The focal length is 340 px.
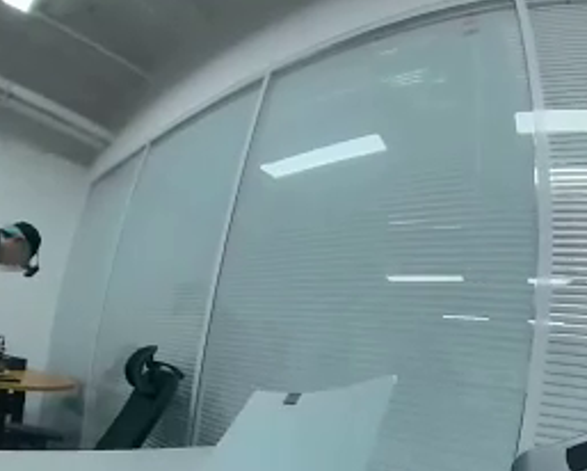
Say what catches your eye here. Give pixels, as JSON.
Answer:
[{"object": "raised white cover", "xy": [311, 442]}]

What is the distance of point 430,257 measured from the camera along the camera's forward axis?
0.871 meters

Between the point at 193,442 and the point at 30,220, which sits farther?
the point at 30,220

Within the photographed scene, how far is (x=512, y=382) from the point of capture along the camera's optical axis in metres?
0.611

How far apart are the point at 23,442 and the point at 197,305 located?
1134 mm

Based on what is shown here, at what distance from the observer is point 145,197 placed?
2115mm

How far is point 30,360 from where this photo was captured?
238.5 cm

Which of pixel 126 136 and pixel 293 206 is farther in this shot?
pixel 126 136

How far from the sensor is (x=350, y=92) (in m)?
1.356

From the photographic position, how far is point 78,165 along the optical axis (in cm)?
314.9

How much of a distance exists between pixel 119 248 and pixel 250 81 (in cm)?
120.3

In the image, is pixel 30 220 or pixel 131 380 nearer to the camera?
pixel 131 380

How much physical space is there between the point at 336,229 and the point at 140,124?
7.437ft

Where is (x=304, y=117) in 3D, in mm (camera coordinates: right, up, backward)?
(42, 473, -1451)

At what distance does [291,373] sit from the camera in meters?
0.961

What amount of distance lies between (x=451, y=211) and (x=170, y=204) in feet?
4.687

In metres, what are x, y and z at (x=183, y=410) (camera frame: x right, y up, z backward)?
(-0.437, -0.637, -1.170)

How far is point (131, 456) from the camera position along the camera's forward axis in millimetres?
692
